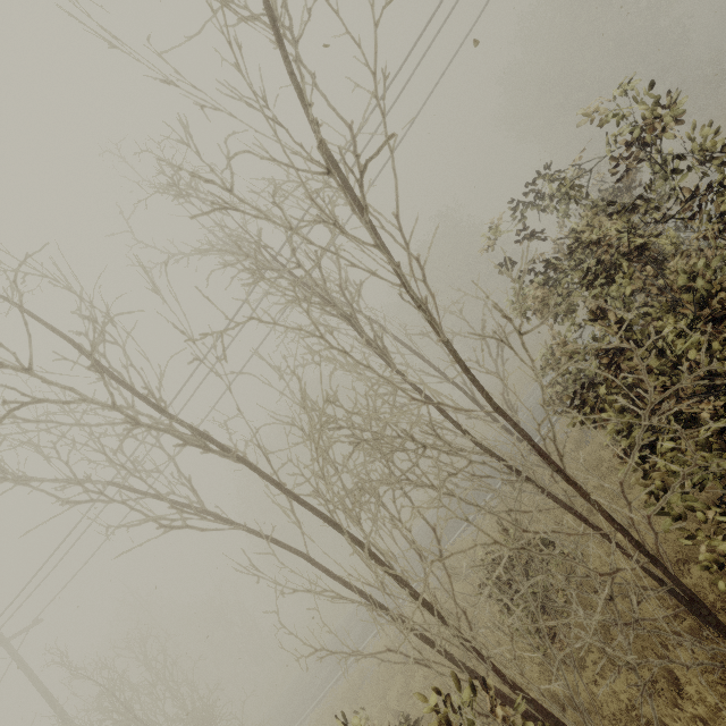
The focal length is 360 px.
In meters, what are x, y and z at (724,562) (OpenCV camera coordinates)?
(4.97, 2.74, 4.99)

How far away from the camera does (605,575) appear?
12.6ft

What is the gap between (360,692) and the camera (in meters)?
13.2

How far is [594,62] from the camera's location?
32.3 metres

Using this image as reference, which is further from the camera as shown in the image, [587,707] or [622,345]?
[587,707]

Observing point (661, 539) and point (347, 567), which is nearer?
point (661, 539)

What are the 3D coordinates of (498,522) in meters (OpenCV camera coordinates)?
(1.88, 2.21, 5.04)

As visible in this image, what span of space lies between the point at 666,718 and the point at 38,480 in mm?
9225

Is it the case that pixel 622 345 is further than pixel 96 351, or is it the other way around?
pixel 96 351

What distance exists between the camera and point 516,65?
3362 cm

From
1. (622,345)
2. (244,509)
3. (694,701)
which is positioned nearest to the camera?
(622,345)

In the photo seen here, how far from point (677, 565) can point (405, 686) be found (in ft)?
29.0

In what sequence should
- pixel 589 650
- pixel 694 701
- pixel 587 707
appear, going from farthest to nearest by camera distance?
pixel 589 650, pixel 587 707, pixel 694 701

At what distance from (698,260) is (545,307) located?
8.93 feet

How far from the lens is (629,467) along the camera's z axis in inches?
157

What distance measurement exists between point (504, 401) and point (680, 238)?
561 centimetres

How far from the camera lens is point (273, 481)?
4.98 meters

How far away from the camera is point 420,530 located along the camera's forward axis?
72.3ft

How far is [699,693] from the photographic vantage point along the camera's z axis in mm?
4586

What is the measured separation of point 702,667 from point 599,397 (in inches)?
138

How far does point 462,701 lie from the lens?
3502mm
